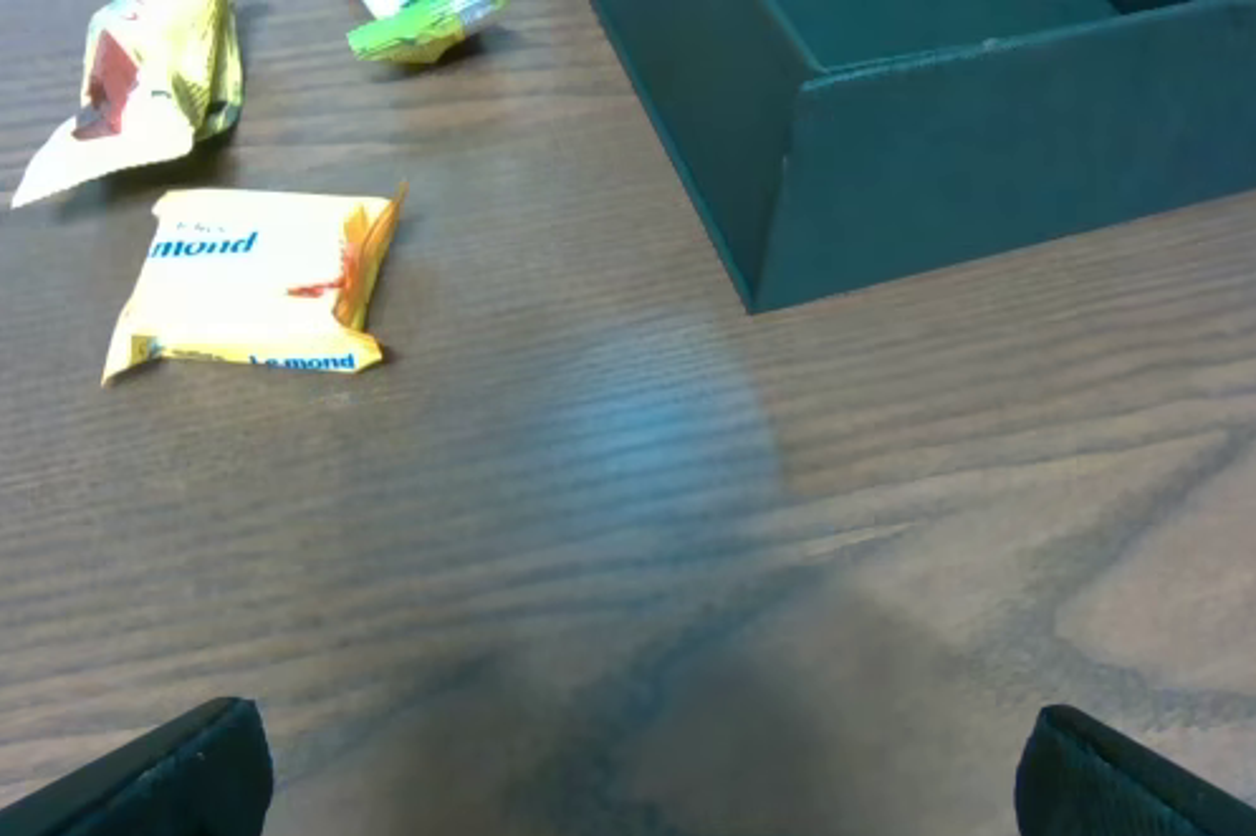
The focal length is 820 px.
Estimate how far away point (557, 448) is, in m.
0.219
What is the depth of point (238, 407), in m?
0.224
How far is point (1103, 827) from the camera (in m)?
0.078
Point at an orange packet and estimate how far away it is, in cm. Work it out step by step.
Location: (248, 286)
Endpoints: (135, 286), (372, 292)
Span in the image = sqrt((372 - 135)**2 + (292 - 286)**2) = 237 px
Real span ~ 6.1 cm
Depth = focal length * real span / span in the image = 820 * 6.1 / 237 = 21.1 cm
